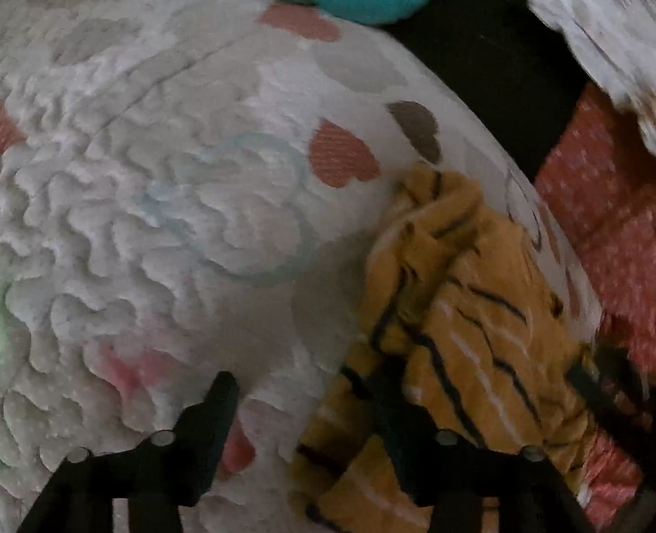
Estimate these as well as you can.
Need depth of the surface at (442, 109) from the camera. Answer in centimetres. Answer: Roughly 31.5 cm.
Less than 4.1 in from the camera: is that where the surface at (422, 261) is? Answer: No
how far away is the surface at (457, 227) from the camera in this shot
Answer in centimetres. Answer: Maybe 18.6 cm.
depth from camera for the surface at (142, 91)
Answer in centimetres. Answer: Roughly 13.5 cm from the viewpoint.
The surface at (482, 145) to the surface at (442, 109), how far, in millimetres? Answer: I get 77 mm.
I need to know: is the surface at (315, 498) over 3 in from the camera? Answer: Yes
